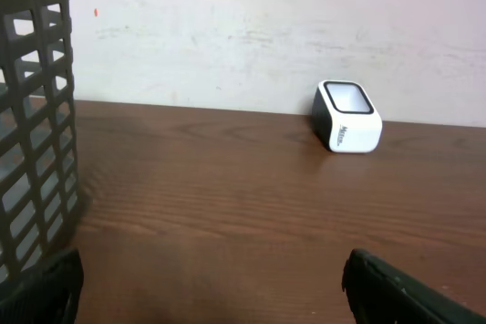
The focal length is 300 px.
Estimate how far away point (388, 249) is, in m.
0.321
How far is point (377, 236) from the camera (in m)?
0.336
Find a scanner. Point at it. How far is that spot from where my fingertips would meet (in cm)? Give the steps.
Where the fingertips would meet: pixel (208, 265), depth ~ 9.5 cm
Scanner: pixel (347, 116), depth ~ 47.0 cm
Forward = object depth - fingertip depth = 47.0 - 9.5 = 37.5 cm
Right of the fingertips ~ 21.8 cm
Down from the fingertips ~ -10.3 cm
Total distance = sqrt(forward**2 + right**2 + down**2) = sqrt(37.5**2 + 21.8**2 + (-10.3)**2) = 44.6 cm
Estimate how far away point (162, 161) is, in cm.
43.0
